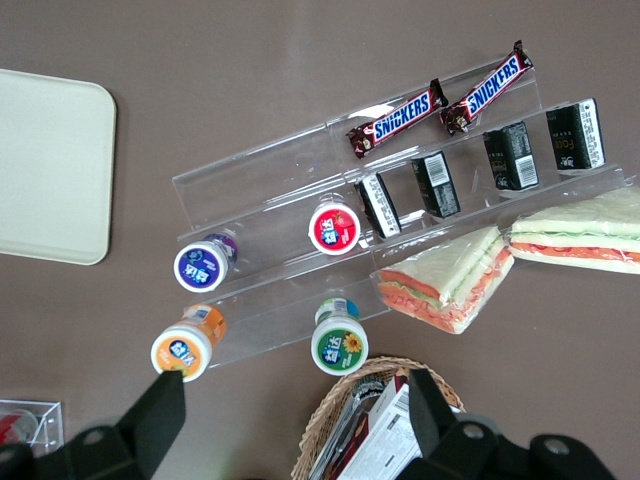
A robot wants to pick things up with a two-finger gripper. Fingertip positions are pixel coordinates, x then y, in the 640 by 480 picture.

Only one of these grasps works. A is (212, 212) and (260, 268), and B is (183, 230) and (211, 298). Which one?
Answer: B

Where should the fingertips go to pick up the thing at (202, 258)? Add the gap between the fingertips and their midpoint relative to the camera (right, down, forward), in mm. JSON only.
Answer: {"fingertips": [[186, 235], [228, 287]], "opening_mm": 76, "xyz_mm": [-134, 25, 444]}

